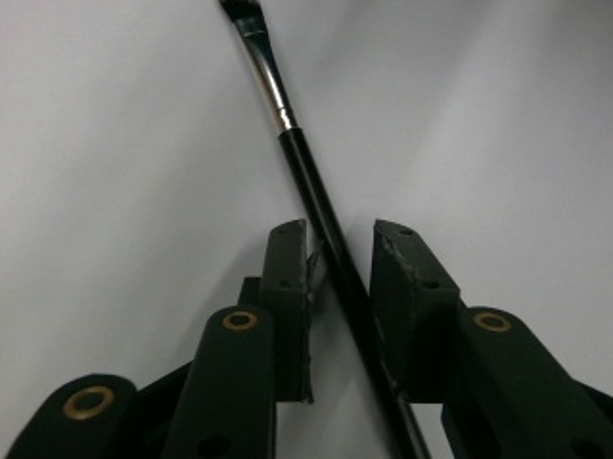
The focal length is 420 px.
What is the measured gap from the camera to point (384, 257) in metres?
0.087

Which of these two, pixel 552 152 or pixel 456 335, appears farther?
pixel 552 152

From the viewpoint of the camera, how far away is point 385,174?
0.121 m

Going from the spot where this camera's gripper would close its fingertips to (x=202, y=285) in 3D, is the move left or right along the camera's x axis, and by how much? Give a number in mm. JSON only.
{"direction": "left", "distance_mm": 38}

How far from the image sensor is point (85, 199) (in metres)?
0.118

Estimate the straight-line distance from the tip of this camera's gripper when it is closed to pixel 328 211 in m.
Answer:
0.013

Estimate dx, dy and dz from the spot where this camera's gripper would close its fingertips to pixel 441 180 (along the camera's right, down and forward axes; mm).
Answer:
(30, -22, 8)

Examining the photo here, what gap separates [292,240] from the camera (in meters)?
0.089

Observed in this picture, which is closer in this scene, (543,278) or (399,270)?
(399,270)

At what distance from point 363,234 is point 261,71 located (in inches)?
2.31

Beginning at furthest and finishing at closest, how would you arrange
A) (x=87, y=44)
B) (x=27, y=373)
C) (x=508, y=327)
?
(x=87, y=44) → (x=27, y=373) → (x=508, y=327)

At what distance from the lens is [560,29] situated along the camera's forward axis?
0.438 feet

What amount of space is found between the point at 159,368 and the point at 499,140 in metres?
0.116

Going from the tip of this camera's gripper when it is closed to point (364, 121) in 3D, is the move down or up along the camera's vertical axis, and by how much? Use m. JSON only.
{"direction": "up", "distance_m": 0.040}

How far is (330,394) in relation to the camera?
108mm

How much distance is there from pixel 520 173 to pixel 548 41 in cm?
4.7

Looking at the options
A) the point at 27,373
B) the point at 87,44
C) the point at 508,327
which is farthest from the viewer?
the point at 87,44

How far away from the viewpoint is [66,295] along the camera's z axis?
0.112 metres

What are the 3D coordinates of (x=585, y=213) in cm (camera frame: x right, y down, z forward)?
(8.1, -0.5, 12.0)

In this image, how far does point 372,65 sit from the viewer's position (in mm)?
129

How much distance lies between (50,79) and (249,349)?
0.114 m

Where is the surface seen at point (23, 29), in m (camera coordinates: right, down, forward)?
(-0.089, -0.063, 0.129)

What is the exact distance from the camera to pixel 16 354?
108mm

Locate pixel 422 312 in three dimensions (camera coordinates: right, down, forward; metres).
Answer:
(0.020, 0.014, 0.072)

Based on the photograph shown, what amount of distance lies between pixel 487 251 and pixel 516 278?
11 millimetres

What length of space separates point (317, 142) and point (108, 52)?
7.1cm

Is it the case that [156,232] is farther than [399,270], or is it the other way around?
[156,232]
